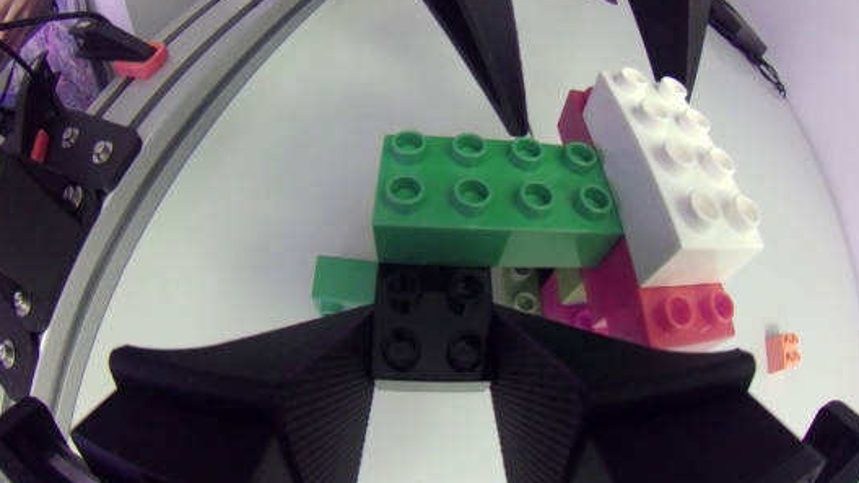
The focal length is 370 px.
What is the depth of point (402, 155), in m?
0.10
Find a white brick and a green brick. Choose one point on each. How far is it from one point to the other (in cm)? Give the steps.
White brick: at (688, 215), depth ≈ 6.9 cm
Green brick: at (487, 202), depth ≈ 8.9 cm
Gap across the image ≈ 4.4 cm
Depth gap = 8.9 - 6.9 = 2.0 cm
Total distance = √(gap across the image² + depth gap²) = √(4.4² + 2.0²) = 4.8 cm
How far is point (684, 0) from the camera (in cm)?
9.4
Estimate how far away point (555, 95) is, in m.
0.28
